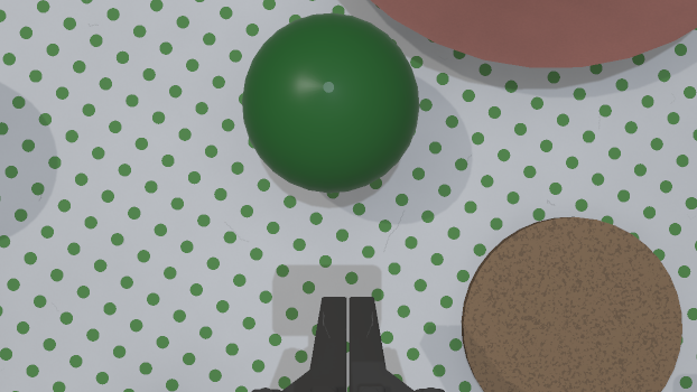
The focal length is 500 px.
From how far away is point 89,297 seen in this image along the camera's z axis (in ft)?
0.737

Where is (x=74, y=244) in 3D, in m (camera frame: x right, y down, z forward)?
(-0.122, 0.022, 0.225)

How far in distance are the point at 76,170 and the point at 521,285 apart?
204 mm

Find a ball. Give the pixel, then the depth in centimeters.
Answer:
[331,103], 15.9 centimeters

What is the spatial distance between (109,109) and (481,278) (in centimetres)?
18.2

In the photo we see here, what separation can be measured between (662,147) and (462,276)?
108mm

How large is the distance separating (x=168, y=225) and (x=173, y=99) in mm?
57

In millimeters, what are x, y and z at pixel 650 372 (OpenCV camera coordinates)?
(134, 79, 223)

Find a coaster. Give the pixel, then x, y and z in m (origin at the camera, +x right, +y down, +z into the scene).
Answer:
[572, 315], at (0.099, 0.053, 0.223)

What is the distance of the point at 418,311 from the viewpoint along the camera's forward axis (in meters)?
0.226

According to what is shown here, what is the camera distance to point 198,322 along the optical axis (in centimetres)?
22.5

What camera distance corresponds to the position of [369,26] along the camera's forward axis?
0.174 m

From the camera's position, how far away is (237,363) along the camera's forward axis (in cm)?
22.5

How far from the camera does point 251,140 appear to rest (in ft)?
0.603

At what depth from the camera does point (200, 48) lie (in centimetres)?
22.5

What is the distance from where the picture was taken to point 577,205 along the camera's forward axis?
227 millimetres
